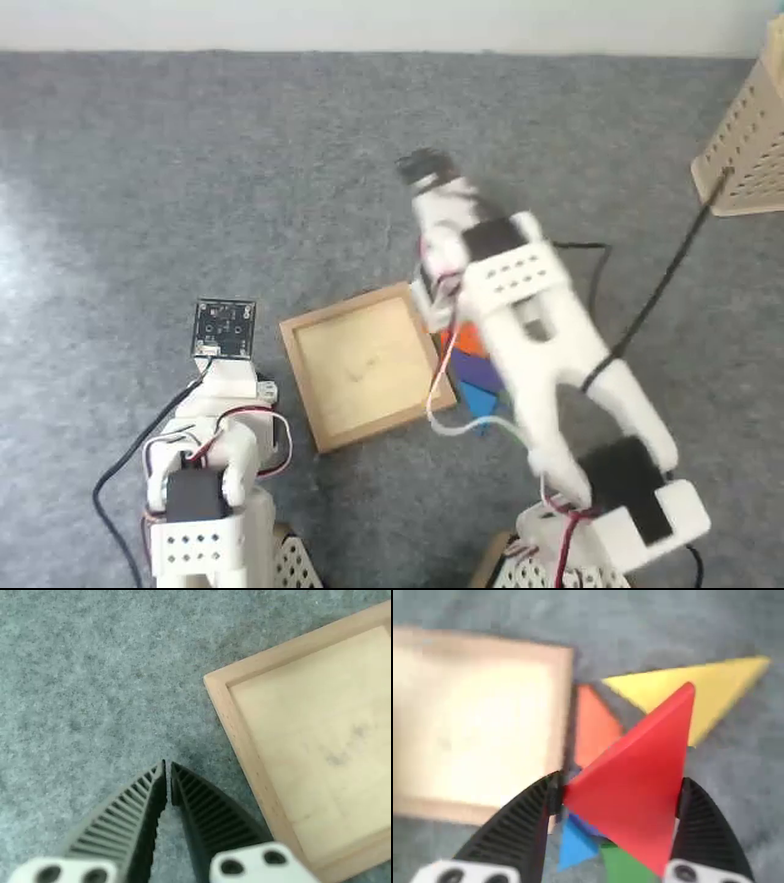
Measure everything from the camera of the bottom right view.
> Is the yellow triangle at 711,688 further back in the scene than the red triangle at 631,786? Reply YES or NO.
YES
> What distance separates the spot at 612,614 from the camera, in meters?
0.165 m
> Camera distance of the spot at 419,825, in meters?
0.201 m
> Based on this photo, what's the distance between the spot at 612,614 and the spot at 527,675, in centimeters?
6.3 cm
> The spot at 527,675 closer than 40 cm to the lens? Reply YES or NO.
YES
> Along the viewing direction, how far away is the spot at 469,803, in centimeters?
19.6 cm
